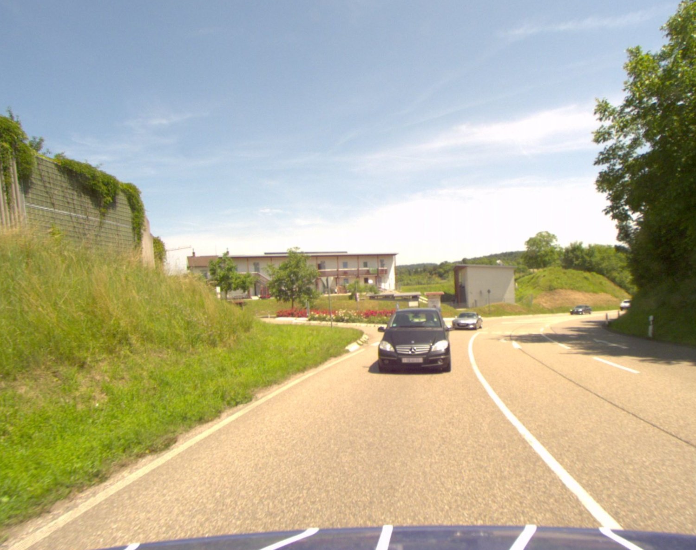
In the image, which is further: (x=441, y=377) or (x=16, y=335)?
(x=441, y=377)

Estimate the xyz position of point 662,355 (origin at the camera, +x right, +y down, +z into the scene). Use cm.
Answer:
(1259, 319, 1549)

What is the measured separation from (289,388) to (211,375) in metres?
1.83

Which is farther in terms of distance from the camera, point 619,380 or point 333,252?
point 333,252

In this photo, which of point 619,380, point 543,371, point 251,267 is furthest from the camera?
point 251,267

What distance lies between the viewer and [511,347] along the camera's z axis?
752 inches

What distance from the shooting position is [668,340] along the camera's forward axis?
18.3 m

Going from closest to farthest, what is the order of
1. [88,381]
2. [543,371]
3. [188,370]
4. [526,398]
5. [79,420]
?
[79,420] < [88,381] < [526,398] < [188,370] < [543,371]

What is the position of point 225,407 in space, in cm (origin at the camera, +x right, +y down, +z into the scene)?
(-194, 216, 687)

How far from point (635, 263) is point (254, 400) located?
3113 cm

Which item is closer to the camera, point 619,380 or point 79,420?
point 79,420

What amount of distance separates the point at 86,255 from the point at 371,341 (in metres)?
12.7

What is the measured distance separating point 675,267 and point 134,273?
27.4 meters

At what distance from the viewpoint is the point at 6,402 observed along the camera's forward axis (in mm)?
5796

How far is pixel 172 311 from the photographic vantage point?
11136mm

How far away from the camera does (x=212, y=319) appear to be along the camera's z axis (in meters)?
11.8

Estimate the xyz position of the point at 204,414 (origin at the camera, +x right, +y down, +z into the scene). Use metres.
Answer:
(-2.16, 2.15, 6.54)

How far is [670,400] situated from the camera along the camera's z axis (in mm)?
7666

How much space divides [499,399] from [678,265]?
77.4 feet

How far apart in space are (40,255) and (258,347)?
19.9ft

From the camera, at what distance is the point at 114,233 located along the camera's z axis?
1632 cm

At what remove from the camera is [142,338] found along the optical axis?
9.41 meters

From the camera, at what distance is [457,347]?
63.3 ft
